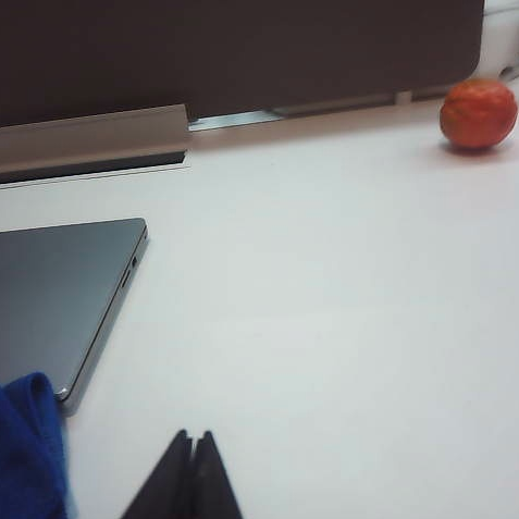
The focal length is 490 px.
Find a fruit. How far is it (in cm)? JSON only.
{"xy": [479, 109], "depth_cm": 51.3}
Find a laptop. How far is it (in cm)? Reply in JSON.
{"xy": [24, 301], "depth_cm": 38.2}
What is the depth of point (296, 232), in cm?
45.5
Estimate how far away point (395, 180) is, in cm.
51.9
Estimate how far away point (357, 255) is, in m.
0.408
